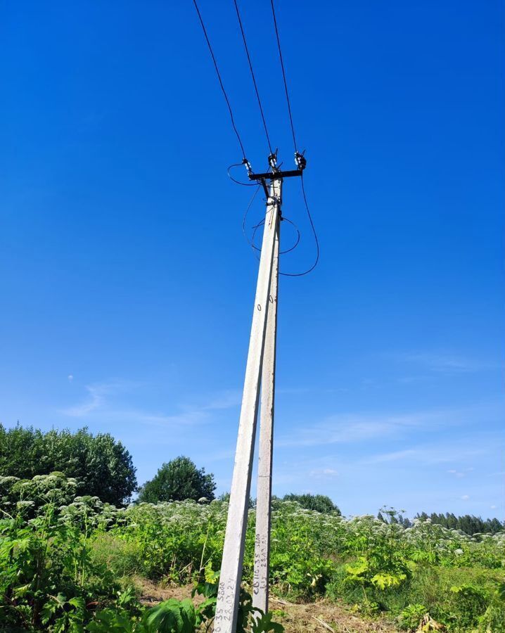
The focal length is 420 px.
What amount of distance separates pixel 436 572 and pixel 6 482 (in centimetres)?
748

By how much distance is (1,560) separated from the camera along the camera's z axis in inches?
159

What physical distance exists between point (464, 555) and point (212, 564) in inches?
201

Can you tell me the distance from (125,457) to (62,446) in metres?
6.24

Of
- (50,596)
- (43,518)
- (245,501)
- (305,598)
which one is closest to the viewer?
(245,501)

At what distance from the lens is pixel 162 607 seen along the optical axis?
3008mm

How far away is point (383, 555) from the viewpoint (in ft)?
23.9

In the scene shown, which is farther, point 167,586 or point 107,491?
point 107,491

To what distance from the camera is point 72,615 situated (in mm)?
4094

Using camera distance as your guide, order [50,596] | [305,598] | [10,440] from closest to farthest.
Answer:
1. [50,596]
2. [305,598]
3. [10,440]

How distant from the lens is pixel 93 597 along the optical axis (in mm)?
5102

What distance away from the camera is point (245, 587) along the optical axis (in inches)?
285

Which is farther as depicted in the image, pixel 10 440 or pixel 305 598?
pixel 10 440

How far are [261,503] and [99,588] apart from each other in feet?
8.00

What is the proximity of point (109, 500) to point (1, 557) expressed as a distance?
32.7 meters

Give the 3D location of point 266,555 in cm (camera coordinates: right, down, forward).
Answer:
(16, 279, 488)

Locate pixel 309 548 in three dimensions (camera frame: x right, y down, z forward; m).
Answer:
(1.13, 4.57, 8.23)

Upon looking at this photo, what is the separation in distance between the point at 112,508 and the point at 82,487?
25.7 m

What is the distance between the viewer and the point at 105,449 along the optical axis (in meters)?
34.0

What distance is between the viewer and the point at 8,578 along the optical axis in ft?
13.4

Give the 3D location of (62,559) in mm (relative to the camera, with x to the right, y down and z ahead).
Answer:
(-2182, 2798, 4820)

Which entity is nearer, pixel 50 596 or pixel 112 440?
pixel 50 596

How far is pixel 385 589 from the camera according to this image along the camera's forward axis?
6648mm
